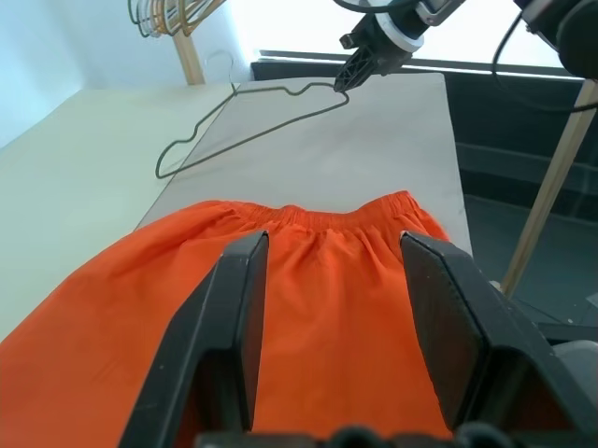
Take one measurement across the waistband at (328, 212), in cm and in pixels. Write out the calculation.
Actual size ≈ 18.3 cm
Opposite edges: (243, 218), (418, 207)
Size in the image = √((418 − 243)² + (218 − 207)²) = 175 px
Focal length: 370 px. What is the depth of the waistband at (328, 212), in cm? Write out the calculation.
Depth = focal length × actual size ÷ size in the image = 370 × 18.3 ÷ 175 = 38.7 cm
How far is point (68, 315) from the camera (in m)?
0.312
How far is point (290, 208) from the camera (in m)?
0.396
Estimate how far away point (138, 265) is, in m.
0.355
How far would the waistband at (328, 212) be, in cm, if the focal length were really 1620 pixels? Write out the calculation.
Depth = focal length × actual size ÷ size in the image = 1620 × 18.3 ÷ 175 = 169.4 cm
